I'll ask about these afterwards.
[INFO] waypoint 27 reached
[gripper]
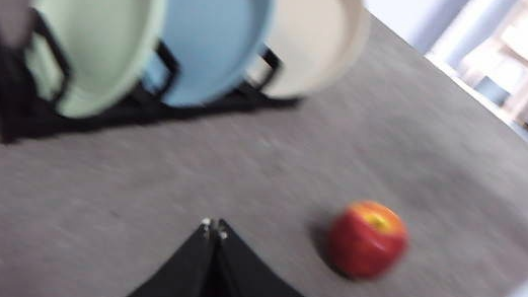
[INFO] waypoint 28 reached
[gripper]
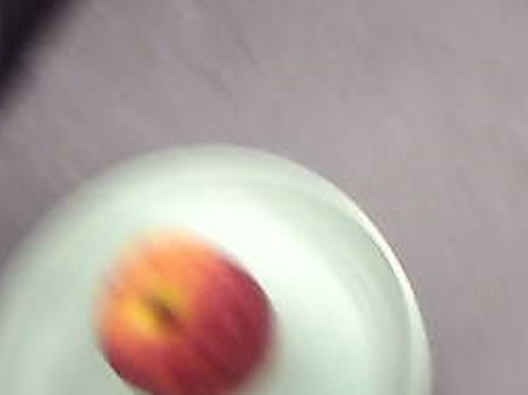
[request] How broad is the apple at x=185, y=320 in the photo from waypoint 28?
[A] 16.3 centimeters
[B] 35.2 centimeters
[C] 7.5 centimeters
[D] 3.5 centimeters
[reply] C
